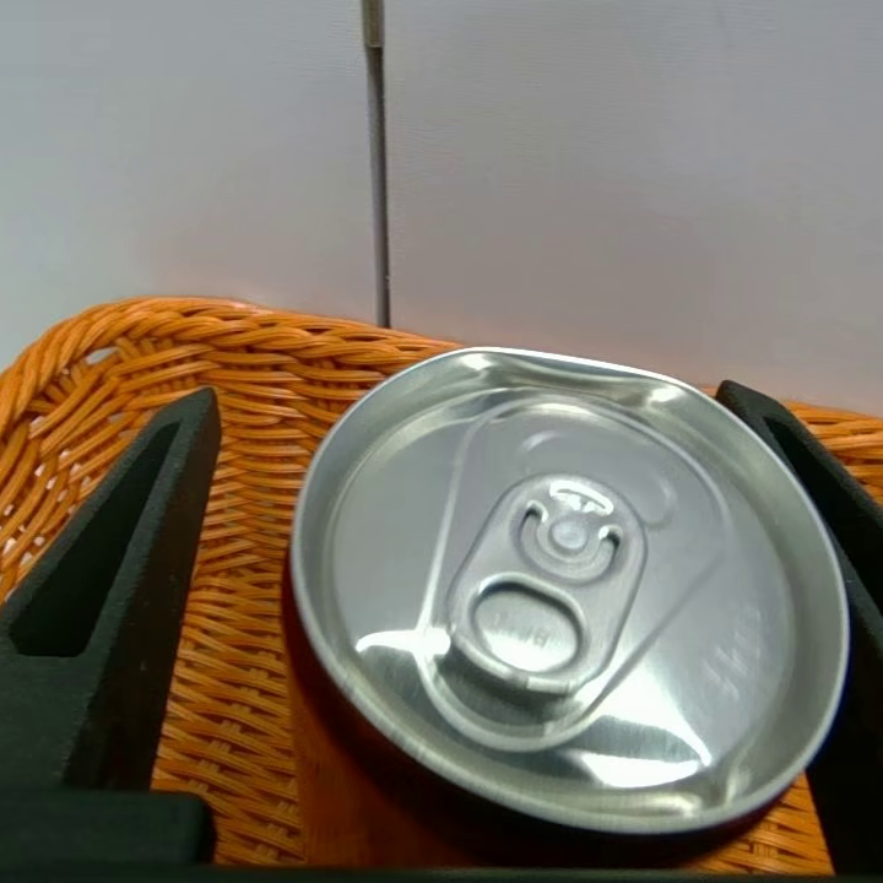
teleop here, will the can at [569, 589] fit between the pads at 8 centimeters open?
1: No 2: Yes
Answer: 2
